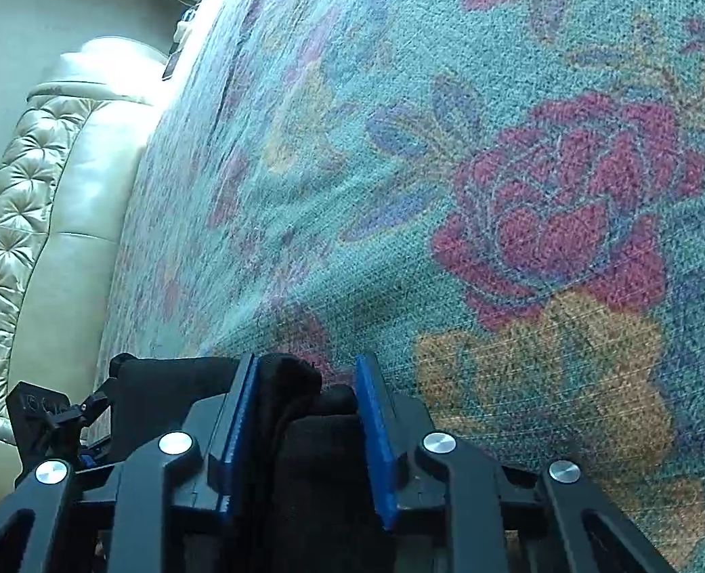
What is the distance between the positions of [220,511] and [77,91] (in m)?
1.751

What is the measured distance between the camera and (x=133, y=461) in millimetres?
67

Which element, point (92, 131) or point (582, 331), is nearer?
point (582, 331)

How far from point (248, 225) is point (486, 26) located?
0.170 m

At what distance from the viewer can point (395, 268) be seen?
0.402 ft

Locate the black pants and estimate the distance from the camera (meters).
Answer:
(309,431), 0.102 meters

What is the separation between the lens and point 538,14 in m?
0.090

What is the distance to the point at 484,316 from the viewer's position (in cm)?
9.4

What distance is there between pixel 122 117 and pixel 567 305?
5.299 ft

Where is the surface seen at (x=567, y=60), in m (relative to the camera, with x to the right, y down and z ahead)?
(0.054, -0.054, 0.082)

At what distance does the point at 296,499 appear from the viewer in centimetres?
9.4

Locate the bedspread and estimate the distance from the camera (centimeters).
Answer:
[546, 126], 8.7 centimeters

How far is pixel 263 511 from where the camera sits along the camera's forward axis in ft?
0.306

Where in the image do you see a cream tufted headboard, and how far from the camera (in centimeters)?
(17, 227), 102.7 centimeters

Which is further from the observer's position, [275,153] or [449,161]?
[275,153]

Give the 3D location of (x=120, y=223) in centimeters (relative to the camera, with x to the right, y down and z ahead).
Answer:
(-72.2, -19.3, 115.8)

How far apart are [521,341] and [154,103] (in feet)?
5.409

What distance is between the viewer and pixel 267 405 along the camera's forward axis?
0.355ft

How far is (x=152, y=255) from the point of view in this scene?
1.913 ft

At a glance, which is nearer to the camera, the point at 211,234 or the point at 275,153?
the point at 275,153
